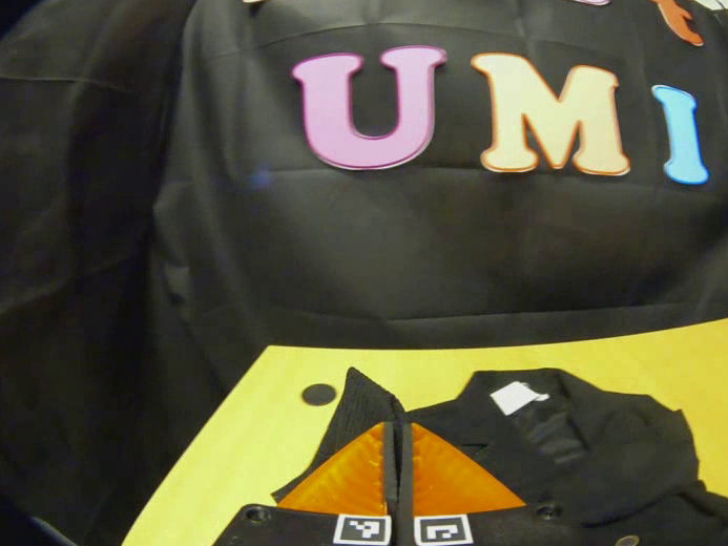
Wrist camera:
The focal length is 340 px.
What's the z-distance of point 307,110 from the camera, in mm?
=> ~597 millimetres
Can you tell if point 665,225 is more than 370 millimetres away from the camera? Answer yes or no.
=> yes
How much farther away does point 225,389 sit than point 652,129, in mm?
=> ~365 millimetres
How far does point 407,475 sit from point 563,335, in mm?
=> ~728 millimetres
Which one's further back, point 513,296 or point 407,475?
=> point 513,296
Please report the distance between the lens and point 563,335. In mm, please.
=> ~656 millimetres
